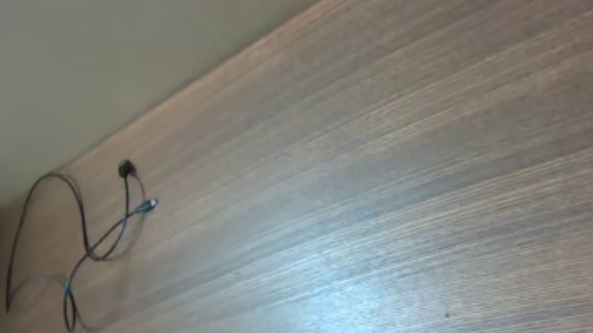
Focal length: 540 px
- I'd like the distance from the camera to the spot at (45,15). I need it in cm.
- 52.1 cm.
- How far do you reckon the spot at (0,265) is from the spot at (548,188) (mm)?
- 861 mm.
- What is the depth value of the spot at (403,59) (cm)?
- 45.6 cm.
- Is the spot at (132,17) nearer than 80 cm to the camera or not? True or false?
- True.
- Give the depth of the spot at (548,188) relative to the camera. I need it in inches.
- 14.0 in.
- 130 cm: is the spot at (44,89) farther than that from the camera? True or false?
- False.
